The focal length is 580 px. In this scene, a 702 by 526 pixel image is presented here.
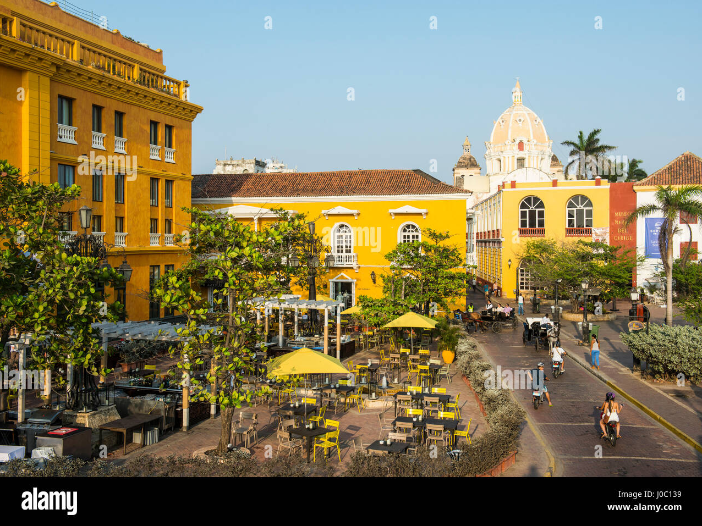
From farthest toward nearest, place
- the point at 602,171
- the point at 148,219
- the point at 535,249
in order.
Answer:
the point at 602,171 > the point at 535,249 > the point at 148,219

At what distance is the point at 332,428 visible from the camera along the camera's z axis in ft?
39.6

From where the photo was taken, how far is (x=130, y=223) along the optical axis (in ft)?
82.4

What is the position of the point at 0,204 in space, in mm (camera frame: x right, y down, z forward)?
(-7074, -1179, 11640)

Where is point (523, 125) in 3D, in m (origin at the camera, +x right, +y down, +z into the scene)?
(23.35, -18.69, 77.91)

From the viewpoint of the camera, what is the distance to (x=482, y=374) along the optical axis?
16.8 meters

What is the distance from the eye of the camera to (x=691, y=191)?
23.5 m

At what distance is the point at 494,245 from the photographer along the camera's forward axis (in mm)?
48957

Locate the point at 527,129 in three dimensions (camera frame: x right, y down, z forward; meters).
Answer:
(23.77, -18.03, 77.60)

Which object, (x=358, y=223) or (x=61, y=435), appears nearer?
(x=61, y=435)

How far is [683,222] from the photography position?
38853mm

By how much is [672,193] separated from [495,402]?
14.1 meters

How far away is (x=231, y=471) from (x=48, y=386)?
7393mm

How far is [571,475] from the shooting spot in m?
10.5

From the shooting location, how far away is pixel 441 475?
9335 mm

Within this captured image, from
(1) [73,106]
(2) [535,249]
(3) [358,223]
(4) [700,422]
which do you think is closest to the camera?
(4) [700,422]

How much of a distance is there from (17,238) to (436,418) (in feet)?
31.6

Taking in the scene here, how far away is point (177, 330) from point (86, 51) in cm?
1779

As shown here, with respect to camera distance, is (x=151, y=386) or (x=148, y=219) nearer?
(x=151, y=386)

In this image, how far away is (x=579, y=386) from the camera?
58.4 ft

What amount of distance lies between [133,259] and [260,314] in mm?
7725

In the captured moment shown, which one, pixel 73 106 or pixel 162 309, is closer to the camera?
pixel 73 106

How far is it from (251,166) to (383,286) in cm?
4537
